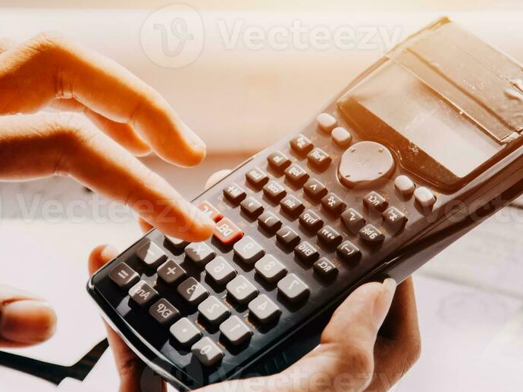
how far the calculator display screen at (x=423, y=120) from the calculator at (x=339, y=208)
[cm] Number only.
4.3

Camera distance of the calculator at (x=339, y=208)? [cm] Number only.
39.8

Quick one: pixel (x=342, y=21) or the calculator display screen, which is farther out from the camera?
pixel (x=342, y=21)

